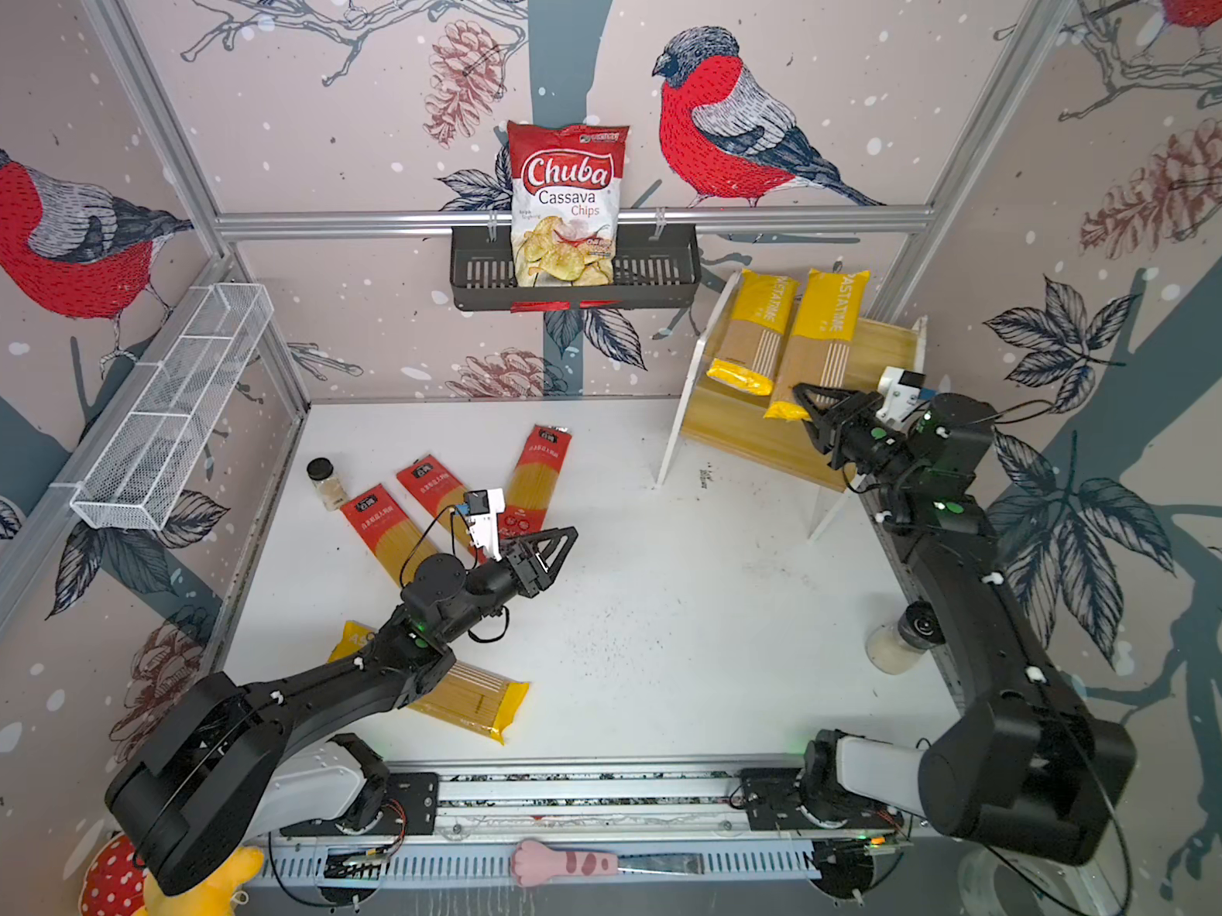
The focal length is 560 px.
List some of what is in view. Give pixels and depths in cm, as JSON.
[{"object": "Chuba cassava chips bag", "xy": [566, 180], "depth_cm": 85.5}, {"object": "black hanging wire basket", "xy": [657, 266], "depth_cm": 95.9}, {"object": "pink handled scraper tool", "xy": [532, 862], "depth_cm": 68.1}]
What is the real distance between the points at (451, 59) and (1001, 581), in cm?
91.5
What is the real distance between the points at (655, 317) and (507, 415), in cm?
38.0
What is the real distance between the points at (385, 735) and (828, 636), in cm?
69.4
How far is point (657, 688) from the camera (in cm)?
84.6
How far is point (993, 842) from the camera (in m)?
0.418
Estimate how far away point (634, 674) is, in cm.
86.0
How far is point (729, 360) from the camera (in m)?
0.784
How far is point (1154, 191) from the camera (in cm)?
60.6
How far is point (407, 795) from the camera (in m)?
0.747
